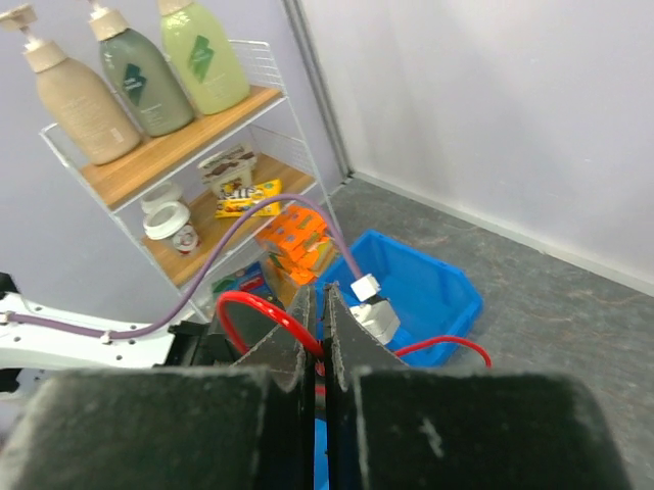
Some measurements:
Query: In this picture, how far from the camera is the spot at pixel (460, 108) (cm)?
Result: 71.9
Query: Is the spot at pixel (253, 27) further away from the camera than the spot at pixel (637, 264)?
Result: yes
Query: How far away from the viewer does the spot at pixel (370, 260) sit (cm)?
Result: 78.2
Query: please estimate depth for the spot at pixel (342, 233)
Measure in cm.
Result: 95.1
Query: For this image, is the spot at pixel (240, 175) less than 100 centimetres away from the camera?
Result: yes
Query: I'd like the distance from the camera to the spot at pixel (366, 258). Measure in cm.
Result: 77.2
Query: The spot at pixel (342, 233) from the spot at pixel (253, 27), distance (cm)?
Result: 48.5
